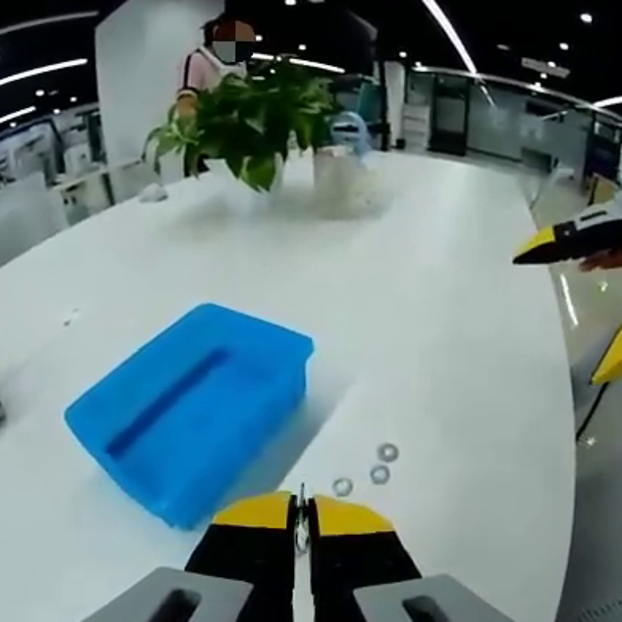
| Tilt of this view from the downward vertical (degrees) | 55 |
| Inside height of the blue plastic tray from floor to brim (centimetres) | 5.1 |
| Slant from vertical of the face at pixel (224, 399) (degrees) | 89 |
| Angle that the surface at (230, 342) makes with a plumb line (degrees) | 8 |
